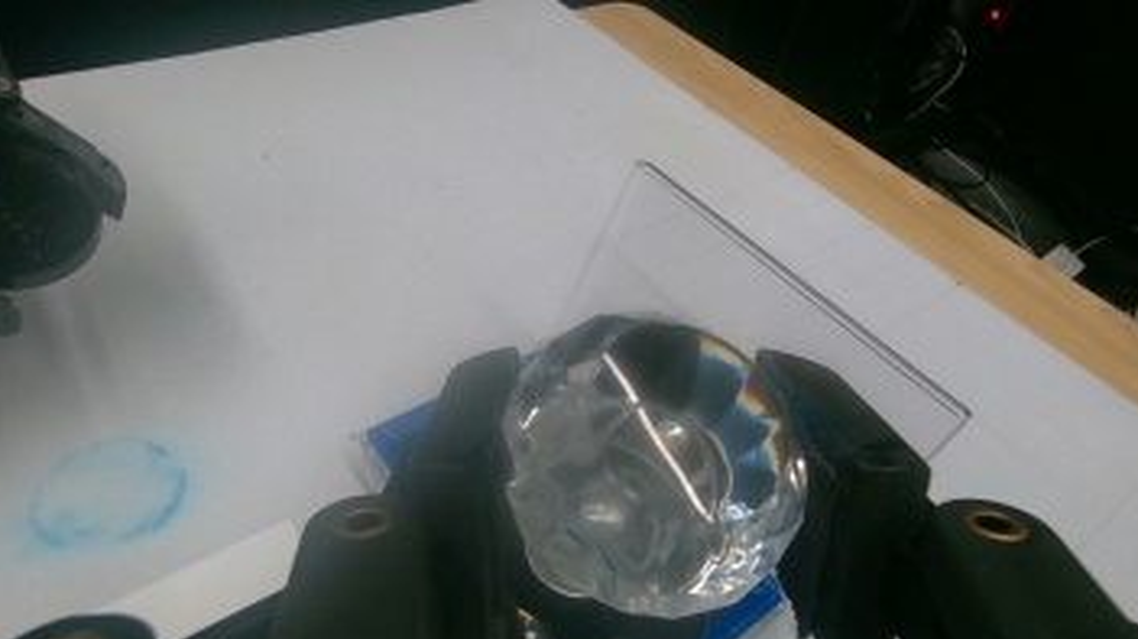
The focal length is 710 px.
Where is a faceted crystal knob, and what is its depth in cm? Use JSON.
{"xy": [653, 452], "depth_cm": 8.2}
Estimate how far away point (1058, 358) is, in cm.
34.5
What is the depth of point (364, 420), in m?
0.28
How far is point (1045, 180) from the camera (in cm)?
161.1
